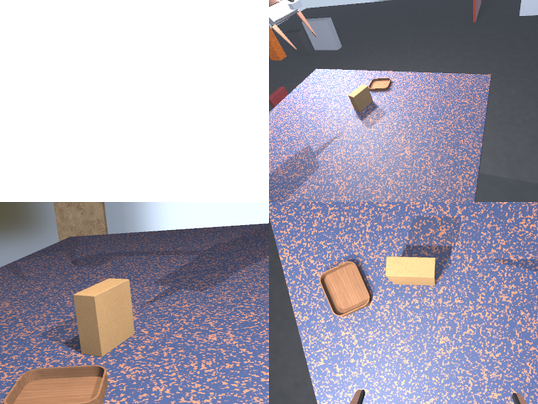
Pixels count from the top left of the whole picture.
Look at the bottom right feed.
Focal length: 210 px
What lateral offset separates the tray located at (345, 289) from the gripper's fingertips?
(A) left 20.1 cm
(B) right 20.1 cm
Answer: A
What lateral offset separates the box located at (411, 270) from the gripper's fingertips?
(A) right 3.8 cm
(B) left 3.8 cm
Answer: B
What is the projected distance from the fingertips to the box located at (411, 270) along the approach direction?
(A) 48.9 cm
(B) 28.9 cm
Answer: B
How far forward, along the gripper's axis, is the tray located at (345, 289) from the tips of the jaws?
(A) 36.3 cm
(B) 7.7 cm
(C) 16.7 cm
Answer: A
